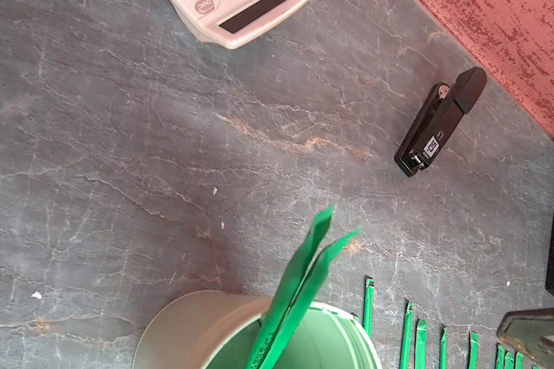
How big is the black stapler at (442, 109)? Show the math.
Real size: about 15.0 cm
Endpoints: (400, 168), (474, 67)
Apparent size = sqrt((474 - 400)^2 + (168 - 67)^2) = 125 px
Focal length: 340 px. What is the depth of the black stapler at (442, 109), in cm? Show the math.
Depth = focal length * real size / apparent size = 340 * 15.0 / 125 = 40.8 cm
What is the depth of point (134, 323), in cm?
25.2
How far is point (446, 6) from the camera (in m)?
0.497
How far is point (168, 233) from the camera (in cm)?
27.2
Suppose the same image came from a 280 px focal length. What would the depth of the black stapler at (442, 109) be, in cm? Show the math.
Depth = focal length * real size / apparent size = 280 * 15.0 / 125 = 33.6 cm
